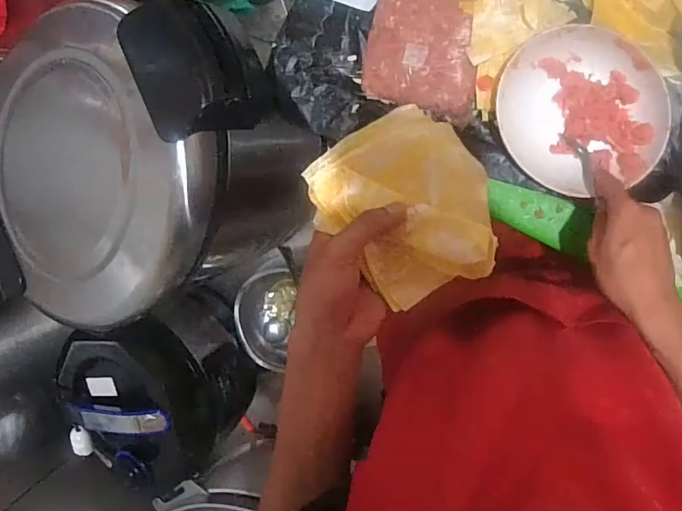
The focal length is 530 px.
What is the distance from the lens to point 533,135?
0.497 m

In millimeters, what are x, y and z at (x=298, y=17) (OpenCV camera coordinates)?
(-55, -268, 549)

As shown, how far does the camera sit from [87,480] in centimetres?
76.0

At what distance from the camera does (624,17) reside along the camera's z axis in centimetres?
45.3

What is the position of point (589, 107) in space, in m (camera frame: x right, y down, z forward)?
(0.245, -0.155, 0.473)

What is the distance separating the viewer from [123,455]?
73.7cm

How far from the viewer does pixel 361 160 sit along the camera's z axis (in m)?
0.402

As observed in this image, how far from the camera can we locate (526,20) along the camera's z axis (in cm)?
47.2

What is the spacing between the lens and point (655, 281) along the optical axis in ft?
1.171

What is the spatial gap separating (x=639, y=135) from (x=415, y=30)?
0.837 feet

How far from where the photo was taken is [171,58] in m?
0.438

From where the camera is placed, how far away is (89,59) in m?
0.468

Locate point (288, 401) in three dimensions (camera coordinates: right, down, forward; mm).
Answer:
(-42, 110, 390)

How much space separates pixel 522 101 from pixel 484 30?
8.4 centimetres
